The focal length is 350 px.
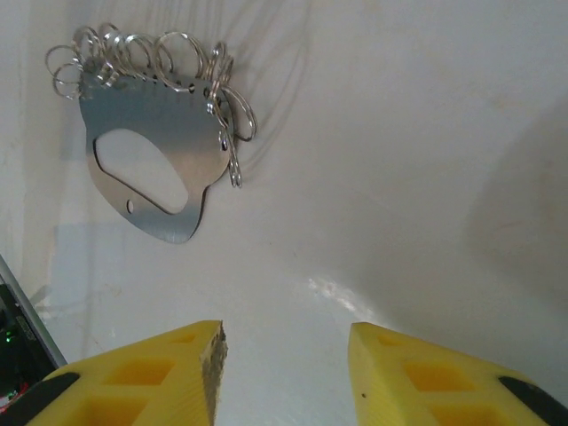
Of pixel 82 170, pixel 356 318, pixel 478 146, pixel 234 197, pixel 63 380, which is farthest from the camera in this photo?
pixel 82 170

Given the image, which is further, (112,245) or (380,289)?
(112,245)

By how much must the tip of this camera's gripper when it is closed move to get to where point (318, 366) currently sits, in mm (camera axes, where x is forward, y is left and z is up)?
(26, -11, -19)

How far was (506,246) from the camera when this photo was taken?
0.08 meters

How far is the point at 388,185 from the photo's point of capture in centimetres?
9.9

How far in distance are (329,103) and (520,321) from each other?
78 mm

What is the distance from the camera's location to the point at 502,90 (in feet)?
0.26

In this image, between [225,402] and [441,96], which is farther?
[225,402]

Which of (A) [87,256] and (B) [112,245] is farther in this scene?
(A) [87,256]

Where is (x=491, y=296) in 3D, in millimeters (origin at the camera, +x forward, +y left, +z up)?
(85, -51, -21)

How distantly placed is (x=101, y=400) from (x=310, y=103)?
0.316ft

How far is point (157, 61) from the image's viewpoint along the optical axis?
16.4cm

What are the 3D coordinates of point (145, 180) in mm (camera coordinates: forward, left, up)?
(183, 72, 17)

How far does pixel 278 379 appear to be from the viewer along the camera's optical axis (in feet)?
0.43

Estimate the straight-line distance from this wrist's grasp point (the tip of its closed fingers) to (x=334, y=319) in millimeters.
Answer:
26

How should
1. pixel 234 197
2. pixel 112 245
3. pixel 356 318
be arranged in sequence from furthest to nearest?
1. pixel 112 245
2. pixel 234 197
3. pixel 356 318

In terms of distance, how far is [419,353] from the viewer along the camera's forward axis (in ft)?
0.24

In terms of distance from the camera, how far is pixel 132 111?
0.18 m

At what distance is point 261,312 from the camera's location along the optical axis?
136 mm

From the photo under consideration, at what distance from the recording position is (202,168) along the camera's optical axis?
150 millimetres

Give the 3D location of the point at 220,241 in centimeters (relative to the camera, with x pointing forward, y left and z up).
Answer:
(14.8, 2.6, -1.2)

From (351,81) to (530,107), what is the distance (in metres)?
0.05

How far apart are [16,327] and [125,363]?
38.1 centimetres

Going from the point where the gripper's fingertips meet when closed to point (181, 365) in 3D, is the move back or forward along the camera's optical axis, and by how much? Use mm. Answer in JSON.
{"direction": "back", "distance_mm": 26}

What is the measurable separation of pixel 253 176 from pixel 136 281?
111mm

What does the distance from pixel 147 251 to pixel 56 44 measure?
179 millimetres

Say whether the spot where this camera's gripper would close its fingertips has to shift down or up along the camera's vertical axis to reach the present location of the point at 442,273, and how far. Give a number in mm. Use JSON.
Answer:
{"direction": "up", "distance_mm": 18}
